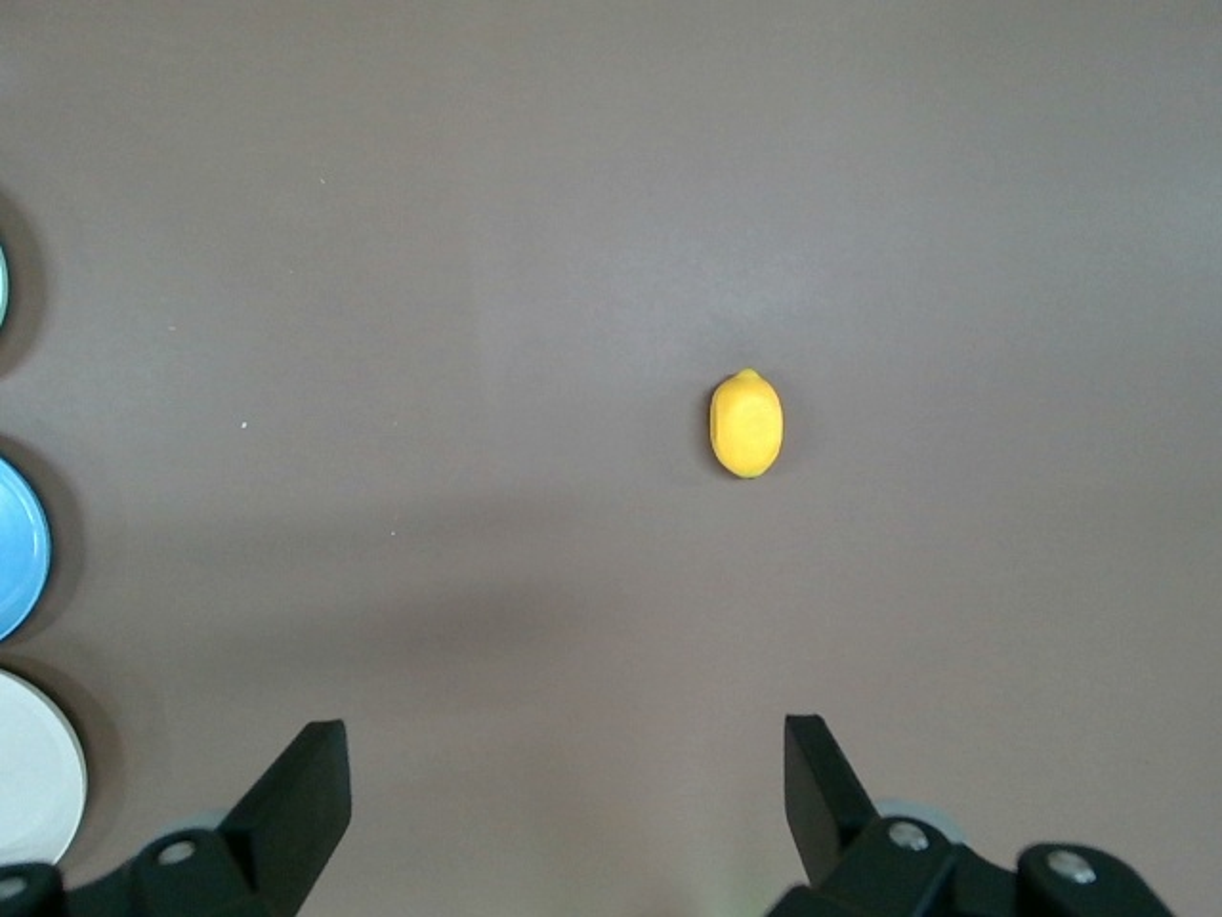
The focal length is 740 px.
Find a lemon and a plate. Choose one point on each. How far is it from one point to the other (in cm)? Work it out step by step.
Lemon: pixel (745, 411), depth: about 60.4 cm
Plate: pixel (44, 784), depth: about 65.2 cm
Difference across the image: about 69.6 cm
Depth difference = 65.2 - 60.4 = 4.8 cm
Total distance = sqrt(difference across the image^2 + depth difference^2) = sqrt(69.6^2 + 4.8^2) = 69.8 cm
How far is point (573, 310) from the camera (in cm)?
64.0
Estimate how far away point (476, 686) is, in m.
0.68
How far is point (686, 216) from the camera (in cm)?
63.4
